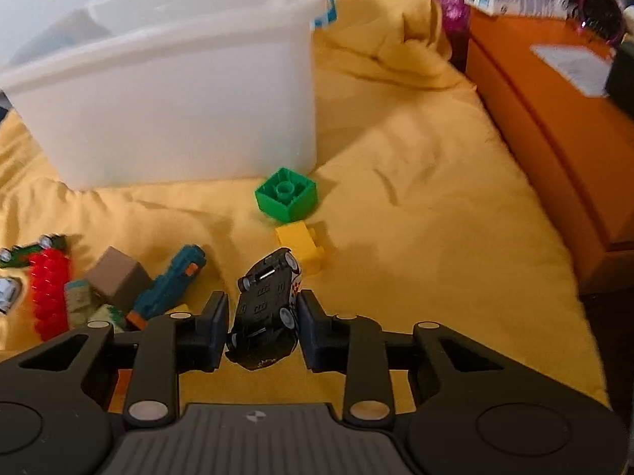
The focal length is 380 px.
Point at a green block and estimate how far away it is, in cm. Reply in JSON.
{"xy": [286, 193], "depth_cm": 25.8}
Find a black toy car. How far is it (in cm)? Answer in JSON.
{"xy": [268, 277], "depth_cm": 14.3}
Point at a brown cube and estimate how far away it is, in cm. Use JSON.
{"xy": [116, 277], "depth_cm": 22.1}
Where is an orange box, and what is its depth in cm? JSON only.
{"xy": [570, 155], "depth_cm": 19.4}
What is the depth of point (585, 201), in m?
0.177
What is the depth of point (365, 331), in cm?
8.8
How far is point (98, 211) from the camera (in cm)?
30.0
